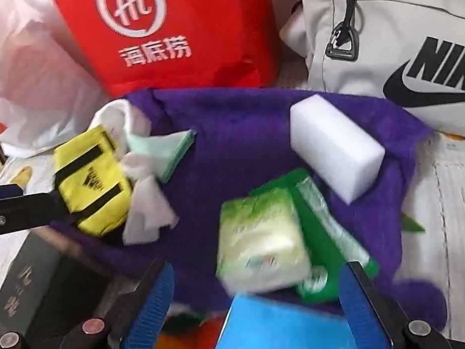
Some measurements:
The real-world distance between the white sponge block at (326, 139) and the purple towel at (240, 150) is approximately 10.5 cm.
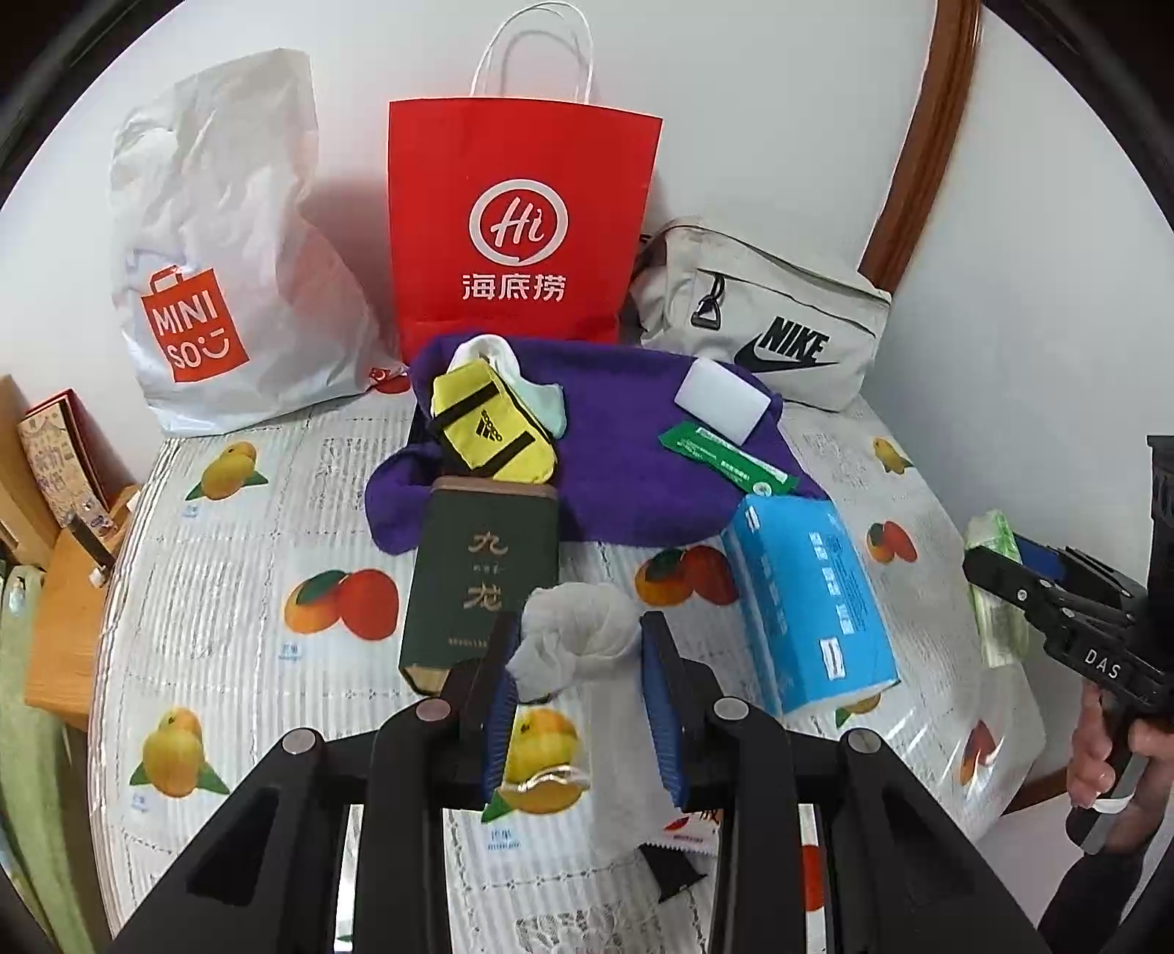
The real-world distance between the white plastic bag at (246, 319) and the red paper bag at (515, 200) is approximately 23.5 cm.
